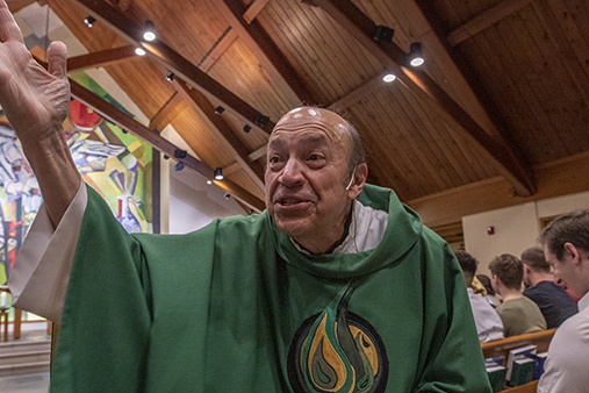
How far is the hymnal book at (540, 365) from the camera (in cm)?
224.8
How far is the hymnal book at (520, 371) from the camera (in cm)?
215.8
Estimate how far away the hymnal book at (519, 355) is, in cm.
214.6
